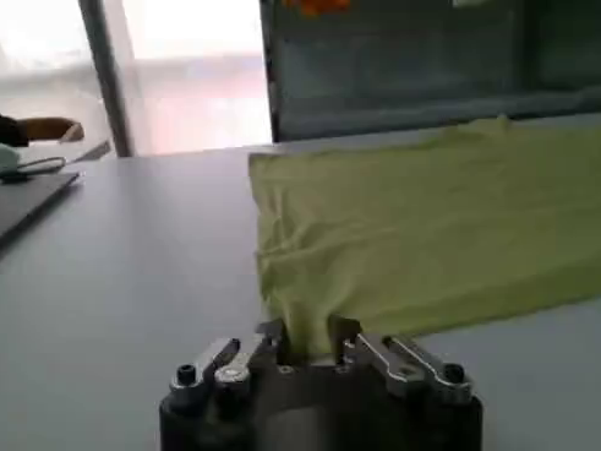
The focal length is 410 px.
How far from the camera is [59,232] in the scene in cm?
38.7

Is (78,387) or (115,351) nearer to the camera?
(78,387)

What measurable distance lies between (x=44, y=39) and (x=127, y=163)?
1.429 metres

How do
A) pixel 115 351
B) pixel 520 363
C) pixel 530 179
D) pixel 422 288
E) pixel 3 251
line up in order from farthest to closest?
pixel 530 179 > pixel 3 251 > pixel 422 288 > pixel 115 351 > pixel 520 363

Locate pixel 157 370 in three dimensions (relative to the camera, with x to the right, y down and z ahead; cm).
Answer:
(-7.5, 7.6, 20.6)

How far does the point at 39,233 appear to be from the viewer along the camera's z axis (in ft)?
1.271

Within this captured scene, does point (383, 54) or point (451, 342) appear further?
point (383, 54)

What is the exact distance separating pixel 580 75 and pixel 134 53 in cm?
162.8

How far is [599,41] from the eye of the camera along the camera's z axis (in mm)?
1247

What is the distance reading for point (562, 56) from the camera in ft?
4.688

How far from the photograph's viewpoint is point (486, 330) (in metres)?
0.220

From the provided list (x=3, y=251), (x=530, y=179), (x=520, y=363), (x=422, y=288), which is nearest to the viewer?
(x=520, y=363)

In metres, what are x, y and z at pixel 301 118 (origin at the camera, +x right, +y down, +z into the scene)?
(0.002, -0.322, 1.220)

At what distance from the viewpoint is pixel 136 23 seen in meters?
1.593

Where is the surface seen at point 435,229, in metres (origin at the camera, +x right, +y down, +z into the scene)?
(0.108, 0.003, 0.330)

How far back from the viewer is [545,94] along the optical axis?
127.1 cm

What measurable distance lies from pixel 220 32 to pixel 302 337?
165.3 centimetres

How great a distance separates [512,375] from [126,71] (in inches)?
72.25

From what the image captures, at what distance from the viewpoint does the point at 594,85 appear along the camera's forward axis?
124.9 cm

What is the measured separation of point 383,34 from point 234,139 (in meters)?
0.735

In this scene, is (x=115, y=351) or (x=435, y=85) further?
(x=435, y=85)

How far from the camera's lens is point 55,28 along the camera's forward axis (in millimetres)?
1602
